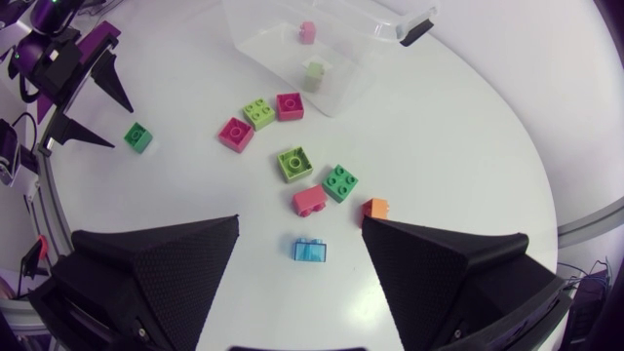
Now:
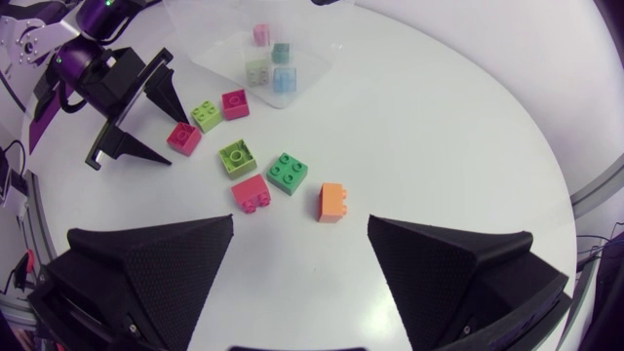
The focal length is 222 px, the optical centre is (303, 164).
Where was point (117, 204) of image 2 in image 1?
[155, 194]
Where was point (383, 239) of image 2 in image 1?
on the gripper
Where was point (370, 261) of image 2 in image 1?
hidden
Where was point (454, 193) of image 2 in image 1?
[464, 213]
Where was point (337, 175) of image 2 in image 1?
[378, 188]
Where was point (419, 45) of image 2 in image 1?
[450, 65]
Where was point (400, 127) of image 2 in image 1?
[430, 149]
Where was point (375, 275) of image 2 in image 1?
hidden
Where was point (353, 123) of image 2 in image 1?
[393, 140]
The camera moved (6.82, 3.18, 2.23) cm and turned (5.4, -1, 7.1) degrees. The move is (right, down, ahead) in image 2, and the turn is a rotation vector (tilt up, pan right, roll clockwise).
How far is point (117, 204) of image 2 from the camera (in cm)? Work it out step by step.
Same point in image 1: (155, 194)
Lens distortion: too large to triangulate
Depth by eye ≈ 21.4 cm
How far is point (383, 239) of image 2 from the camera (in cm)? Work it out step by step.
Same point in image 1: it moves with the camera, so can't triangulate
Depth by eye ≈ 8.8 cm
